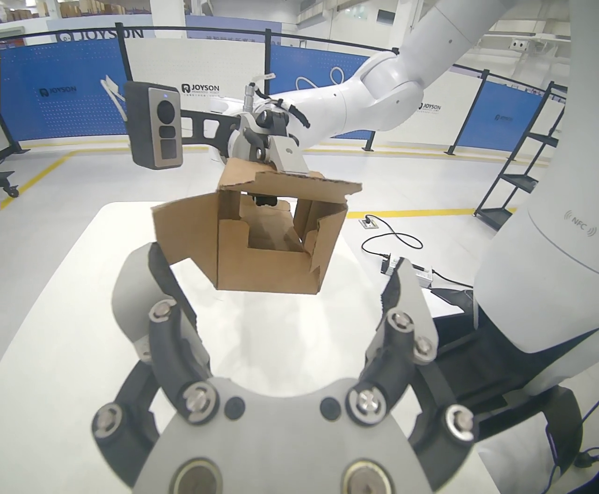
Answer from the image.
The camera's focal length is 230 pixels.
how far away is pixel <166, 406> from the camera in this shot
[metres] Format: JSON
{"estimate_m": 0.256}

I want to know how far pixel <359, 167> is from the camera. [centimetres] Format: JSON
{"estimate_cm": 269.4}

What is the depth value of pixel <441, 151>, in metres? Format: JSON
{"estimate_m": 3.506}

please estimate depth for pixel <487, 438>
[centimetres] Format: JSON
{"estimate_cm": 44.6}

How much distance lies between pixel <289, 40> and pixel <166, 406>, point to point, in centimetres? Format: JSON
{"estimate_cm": 339.9}

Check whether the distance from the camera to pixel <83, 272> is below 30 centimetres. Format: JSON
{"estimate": false}

